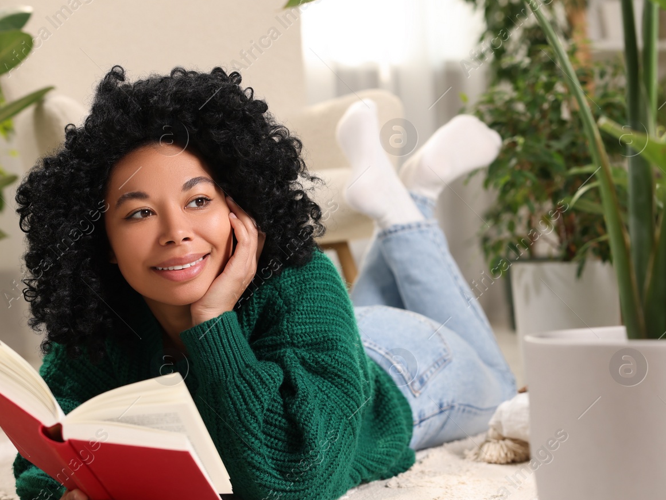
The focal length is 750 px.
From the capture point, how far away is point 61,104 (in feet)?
4.18

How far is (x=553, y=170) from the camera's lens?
5.23 ft

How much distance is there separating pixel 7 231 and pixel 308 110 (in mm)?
1162

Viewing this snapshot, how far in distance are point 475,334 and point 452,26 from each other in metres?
1.86

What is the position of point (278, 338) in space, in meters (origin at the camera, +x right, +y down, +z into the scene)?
(-0.06, 0.09, 0.78)

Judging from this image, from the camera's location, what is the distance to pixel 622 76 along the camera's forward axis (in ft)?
7.39

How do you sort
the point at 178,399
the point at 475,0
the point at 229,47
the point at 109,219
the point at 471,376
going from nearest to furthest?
the point at 178,399 → the point at 109,219 → the point at 471,376 → the point at 229,47 → the point at 475,0

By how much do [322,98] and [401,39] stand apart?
15.7 inches

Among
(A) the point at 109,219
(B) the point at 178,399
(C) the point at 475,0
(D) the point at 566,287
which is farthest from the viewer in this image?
(C) the point at 475,0

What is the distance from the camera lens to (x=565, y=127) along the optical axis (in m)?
1.66

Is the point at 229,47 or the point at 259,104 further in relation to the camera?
the point at 229,47

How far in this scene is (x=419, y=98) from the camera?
279 centimetres

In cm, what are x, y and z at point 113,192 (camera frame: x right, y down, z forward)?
(-23, -6, 76)

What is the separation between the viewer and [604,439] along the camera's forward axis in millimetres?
449

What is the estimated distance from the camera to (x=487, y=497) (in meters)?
0.82

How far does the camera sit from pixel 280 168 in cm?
84

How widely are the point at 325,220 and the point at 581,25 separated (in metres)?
1.67

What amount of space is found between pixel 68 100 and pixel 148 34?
50 centimetres

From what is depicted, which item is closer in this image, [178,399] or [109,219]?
[178,399]

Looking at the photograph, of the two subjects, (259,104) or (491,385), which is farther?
(491,385)

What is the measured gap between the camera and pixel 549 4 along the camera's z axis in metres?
2.62

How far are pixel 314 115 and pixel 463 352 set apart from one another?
72cm

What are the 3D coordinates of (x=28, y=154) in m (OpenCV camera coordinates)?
(-0.60, -0.19, 1.45)
